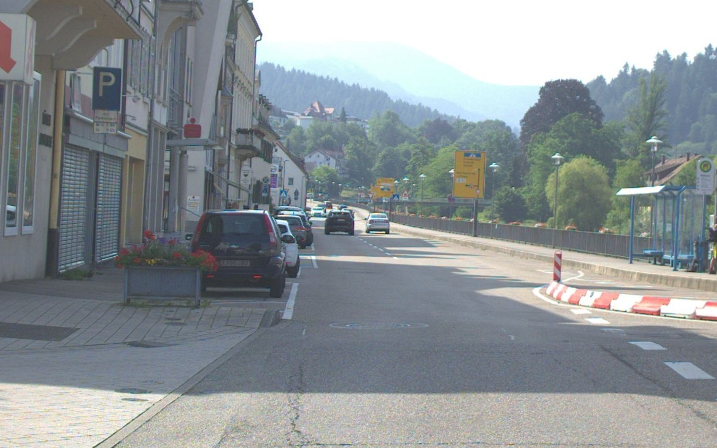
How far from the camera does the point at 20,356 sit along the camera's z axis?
1636 cm

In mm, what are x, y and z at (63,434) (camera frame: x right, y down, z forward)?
(-1872, 1329, 11548)

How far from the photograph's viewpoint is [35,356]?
16.3 metres

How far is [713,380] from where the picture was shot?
15.1 m

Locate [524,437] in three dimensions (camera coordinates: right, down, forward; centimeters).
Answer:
(105, 134, 1146)

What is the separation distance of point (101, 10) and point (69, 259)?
5854 mm

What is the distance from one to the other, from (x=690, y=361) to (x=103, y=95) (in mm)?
20152

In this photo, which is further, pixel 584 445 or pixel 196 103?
pixel 196 103

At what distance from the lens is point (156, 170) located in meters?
49.4

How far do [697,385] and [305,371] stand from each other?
3315 millimetres

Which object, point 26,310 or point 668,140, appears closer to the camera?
point 26,310

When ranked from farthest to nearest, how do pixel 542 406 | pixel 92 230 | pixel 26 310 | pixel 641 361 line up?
pixel 92 230
pixel 26 310
pixel 641 361
pixel 542 406

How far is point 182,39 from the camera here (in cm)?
5416

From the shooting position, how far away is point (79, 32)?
27347 millimetres

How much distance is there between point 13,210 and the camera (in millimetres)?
25397

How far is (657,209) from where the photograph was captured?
61.8 metres

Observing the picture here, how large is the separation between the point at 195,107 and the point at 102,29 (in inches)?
1408

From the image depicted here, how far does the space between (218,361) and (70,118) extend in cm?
1473

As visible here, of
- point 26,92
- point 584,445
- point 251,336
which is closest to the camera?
point 584,445

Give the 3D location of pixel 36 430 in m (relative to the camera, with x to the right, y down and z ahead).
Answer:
(-2.05, 1.31, 11.61)

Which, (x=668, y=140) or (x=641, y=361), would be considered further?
(x=668, y=140)

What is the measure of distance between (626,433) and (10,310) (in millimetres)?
10604

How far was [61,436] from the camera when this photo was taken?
11.4 meters
